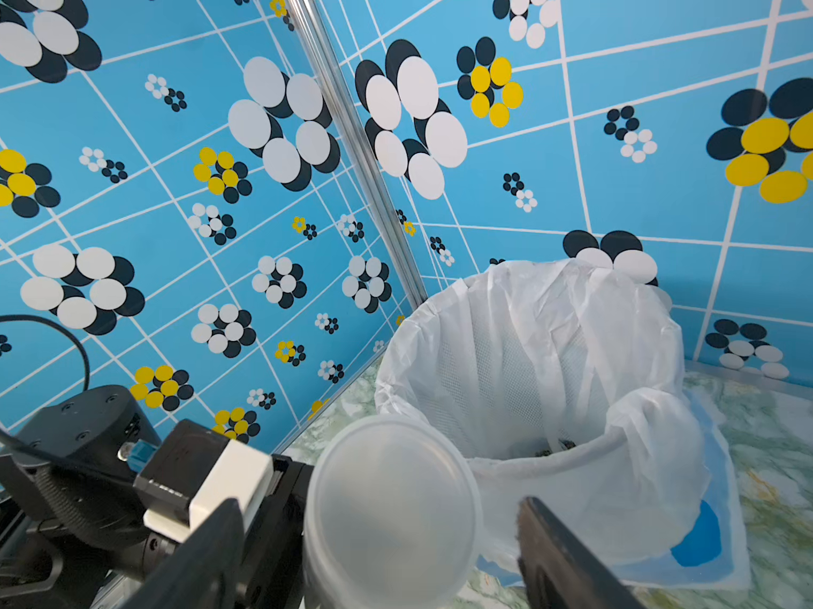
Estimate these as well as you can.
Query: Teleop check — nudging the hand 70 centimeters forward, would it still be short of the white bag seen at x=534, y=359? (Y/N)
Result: N
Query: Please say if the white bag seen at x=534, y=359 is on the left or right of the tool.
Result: right
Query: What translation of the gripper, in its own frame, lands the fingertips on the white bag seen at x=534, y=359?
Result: 18.9 centimeters right, then 14.5 centimeters down, then 29.4 centimeters forward
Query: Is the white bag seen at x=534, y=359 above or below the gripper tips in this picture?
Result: above
